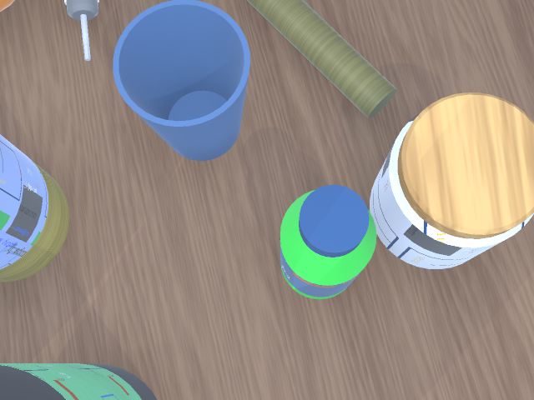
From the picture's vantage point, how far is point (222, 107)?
341 millimetres

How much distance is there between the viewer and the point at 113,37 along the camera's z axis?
1.488ft

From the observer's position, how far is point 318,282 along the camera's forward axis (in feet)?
1.078

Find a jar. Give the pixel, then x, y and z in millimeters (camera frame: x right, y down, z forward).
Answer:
(455,181), at (88, -9, 319)

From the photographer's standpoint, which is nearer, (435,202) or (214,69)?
(435,202)

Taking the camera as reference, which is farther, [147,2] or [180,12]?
[147,2]

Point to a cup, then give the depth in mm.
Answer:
(185,75), 419 mm

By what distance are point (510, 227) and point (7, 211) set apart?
24.0 cm

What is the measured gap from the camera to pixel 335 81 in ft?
1.394

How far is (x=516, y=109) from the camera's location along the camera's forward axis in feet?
1.070

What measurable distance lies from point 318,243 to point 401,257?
12.6 centimetres

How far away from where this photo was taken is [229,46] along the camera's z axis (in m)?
0.371

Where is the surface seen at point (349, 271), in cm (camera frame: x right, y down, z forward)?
(3.9, 3.3, 32.1)

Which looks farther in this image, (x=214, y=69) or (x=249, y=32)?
(x=249, y=32)

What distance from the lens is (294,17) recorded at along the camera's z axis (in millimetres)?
427

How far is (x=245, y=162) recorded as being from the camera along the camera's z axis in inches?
16.99

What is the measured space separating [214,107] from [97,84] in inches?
3.12

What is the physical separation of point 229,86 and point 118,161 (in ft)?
0.285

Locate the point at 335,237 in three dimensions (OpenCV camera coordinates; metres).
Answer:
(0.029, 0.016, 0.292)
